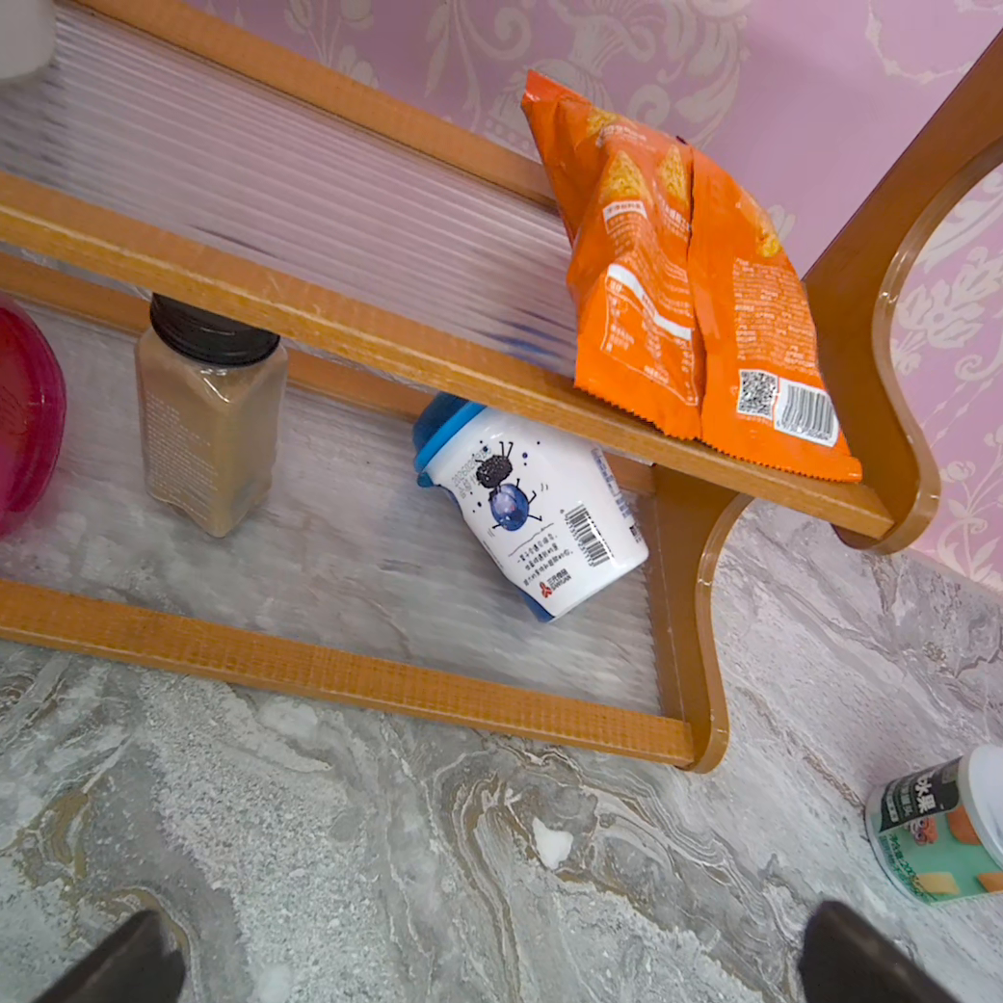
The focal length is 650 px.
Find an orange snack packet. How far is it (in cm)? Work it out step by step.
Pixel: (618, 166)
Endpoints: (603, 111), (665, 432)
Span in pixels = √((665 - 603)² + (432 - 111)²) = 327 px
Actual span ≈ 11.3 cm
Depth = focal length × actual span / span in pixels = 650 × 11.3 / 327 = 22.5 cm
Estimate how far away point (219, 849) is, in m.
0.244
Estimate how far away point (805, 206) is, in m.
0.407
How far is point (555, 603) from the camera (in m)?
0.310
